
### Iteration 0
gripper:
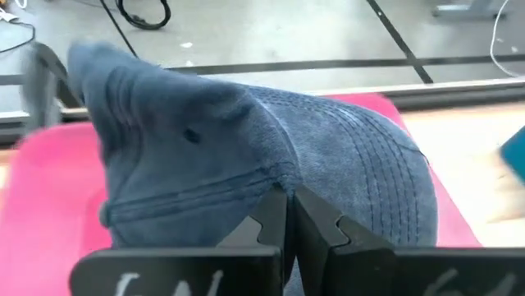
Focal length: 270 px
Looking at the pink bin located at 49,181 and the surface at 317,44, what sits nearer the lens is the pink bin located at 49,181.
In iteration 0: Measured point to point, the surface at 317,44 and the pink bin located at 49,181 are 183 centimetres apart.
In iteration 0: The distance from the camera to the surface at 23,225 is 16 centimetres.

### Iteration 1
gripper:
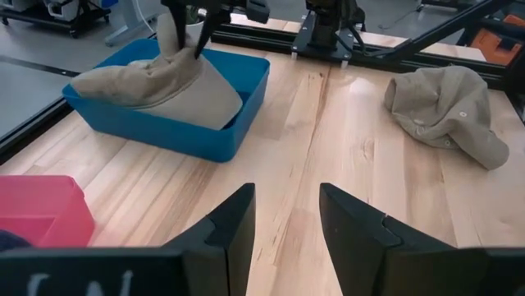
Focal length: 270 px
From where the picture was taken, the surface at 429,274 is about 5 centimetres away.

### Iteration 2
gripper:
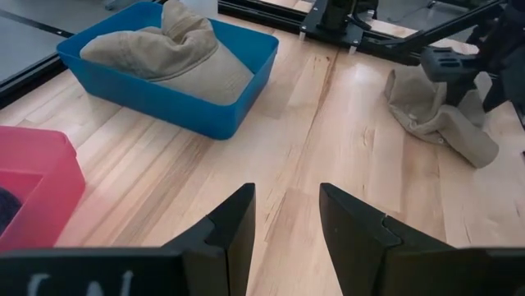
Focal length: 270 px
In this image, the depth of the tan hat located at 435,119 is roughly 37 centimetres.
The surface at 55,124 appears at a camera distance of 34 centimetres.
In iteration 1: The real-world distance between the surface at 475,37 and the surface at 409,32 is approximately 76 centimetres.
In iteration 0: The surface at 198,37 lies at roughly 167 centimetres from the camera.
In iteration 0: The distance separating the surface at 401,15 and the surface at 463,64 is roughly 62 centimetres.
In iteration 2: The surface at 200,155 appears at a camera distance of 33 centimetres.
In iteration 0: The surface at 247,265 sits 3 centimetres from the camera.
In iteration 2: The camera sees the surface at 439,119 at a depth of 37 centimetres.
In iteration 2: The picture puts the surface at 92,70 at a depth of 33 centimetres.
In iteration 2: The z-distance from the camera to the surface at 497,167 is 38 centimetres.
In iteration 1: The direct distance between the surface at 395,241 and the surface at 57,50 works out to 310 centimetres.
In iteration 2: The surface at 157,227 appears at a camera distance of 27 centimetres.
